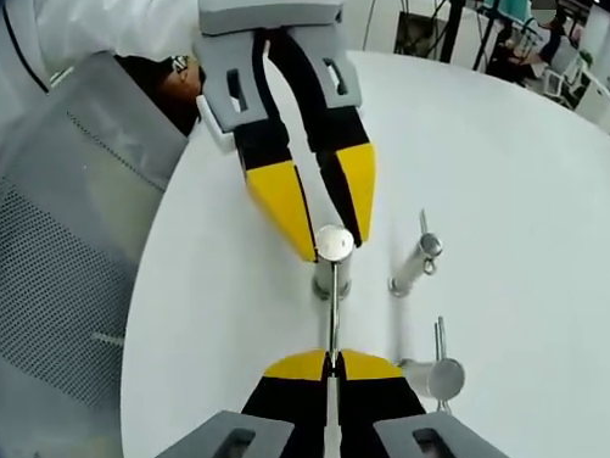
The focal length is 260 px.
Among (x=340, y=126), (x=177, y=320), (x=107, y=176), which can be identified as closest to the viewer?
(x=340, y=126)

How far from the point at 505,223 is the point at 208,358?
0.915ft

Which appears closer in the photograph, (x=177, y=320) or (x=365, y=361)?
(x=365, y=361)

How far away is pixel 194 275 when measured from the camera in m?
0.188

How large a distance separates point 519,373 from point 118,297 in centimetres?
36.0

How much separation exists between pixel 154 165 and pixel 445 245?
0.973 feet

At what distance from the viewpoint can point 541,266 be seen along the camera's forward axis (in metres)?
0.168

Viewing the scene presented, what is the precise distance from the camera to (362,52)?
0.396 metres

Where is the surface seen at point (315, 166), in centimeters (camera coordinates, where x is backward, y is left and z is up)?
(-23.8, -1.0, 5.9)

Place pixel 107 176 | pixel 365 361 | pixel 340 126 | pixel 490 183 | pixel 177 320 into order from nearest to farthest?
pixel 365 361, pixel 340 126, pixel 177 320, pixel 107 176, pixel 490 183

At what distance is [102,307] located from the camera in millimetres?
181

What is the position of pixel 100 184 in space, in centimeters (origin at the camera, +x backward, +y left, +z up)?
(-19.0, 19.8, 4.4)

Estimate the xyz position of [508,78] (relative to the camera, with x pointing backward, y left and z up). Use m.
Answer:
(-1.324, -1.591, 1.237)

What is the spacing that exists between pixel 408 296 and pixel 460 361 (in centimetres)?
6.3

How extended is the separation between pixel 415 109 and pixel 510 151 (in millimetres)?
141

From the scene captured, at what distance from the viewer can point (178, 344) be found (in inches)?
6.28

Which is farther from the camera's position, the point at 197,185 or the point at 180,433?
the point at 197,185

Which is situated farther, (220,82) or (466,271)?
(466,271)

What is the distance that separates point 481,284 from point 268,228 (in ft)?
0.582

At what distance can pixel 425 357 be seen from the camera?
0.476ft

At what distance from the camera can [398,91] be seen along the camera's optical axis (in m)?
0.312

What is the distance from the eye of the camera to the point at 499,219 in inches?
7.73

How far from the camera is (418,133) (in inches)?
10.30
